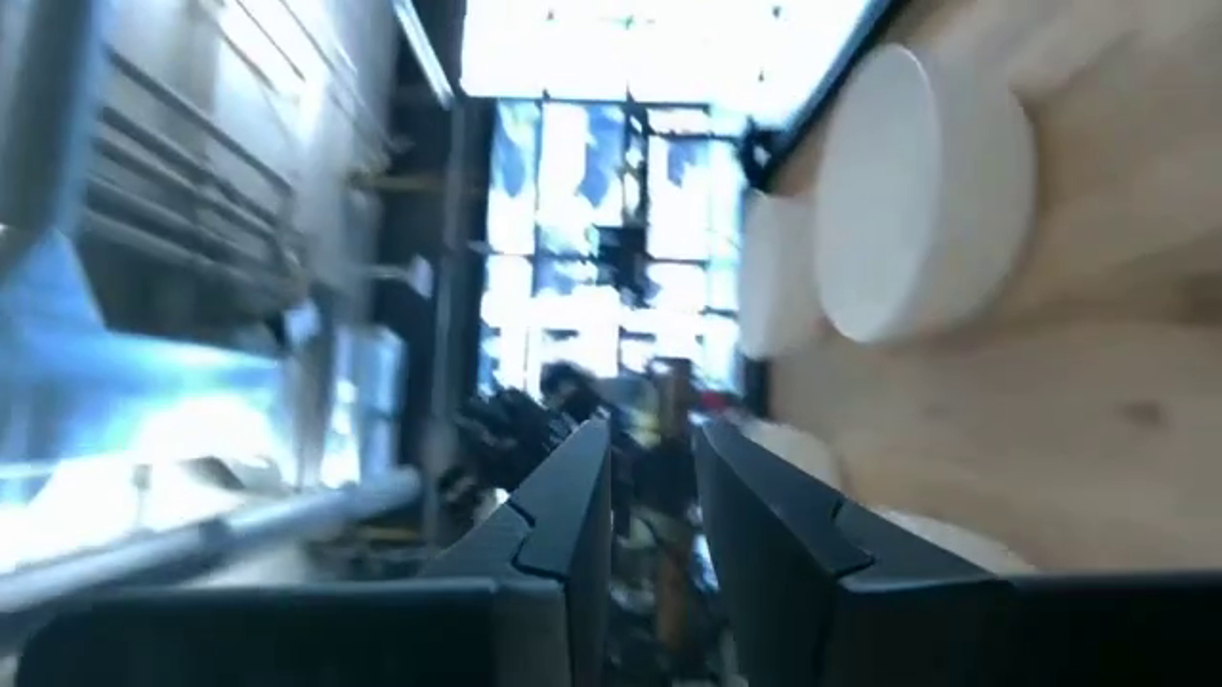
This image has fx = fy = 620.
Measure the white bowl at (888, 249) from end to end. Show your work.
True size ≈ 13.5 cm
Opposite edges: (889, 341), (954, 70)
Size in the image = √((954 - 889)² + (341 - 70)²) = 279 px
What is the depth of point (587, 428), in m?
0.10
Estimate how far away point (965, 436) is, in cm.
34.2
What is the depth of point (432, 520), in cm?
381.6
